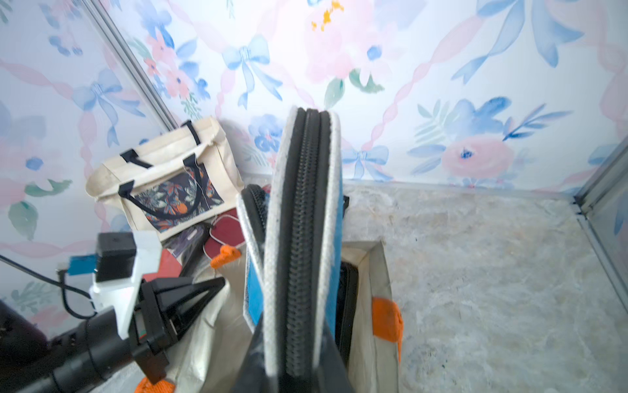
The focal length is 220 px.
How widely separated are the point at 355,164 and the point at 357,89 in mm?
206

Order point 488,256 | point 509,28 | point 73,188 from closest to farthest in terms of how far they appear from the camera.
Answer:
point 509,28
point 488,256
point 73,188

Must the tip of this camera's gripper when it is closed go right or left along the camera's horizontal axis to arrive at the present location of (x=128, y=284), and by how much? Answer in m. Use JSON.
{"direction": "left", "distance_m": 0.167}

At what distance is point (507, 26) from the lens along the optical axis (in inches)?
14.58

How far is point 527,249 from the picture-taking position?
47.7 cm

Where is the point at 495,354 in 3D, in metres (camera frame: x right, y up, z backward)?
(0.336, -0.254, -0.381)

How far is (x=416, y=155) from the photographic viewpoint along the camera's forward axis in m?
0.57

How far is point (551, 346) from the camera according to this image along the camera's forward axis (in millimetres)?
370

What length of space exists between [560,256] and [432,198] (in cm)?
26.2

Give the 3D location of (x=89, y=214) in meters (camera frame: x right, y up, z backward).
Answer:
(-0.594, -0.046, -0.618)

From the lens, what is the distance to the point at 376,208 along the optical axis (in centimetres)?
64.9

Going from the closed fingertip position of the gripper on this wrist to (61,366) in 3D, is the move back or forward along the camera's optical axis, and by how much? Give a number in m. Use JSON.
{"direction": "forward", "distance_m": 0.109}

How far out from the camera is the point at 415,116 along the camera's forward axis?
51.3 cm

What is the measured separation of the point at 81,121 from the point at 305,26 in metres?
0.62

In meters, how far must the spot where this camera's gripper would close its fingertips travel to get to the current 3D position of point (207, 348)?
0.22

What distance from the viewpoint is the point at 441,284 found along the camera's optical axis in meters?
0.46

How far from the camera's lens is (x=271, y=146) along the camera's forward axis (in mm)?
723

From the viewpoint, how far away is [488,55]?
0.40 meters

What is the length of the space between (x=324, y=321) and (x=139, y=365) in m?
0.24

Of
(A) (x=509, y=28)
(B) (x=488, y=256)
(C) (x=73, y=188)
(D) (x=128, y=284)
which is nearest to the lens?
(D) (x=128, y=284)

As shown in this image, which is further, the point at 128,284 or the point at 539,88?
the point at 539,88

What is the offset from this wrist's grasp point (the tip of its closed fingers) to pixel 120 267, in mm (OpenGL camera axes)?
(-173, -12, -115)

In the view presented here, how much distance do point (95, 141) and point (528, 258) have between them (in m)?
1.09

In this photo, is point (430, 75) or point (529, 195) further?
point (529, 195)

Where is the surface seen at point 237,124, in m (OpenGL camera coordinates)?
(-0.204, 0.215, -0.709)

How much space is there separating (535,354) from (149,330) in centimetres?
57.7

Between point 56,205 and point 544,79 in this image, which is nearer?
point 544,79
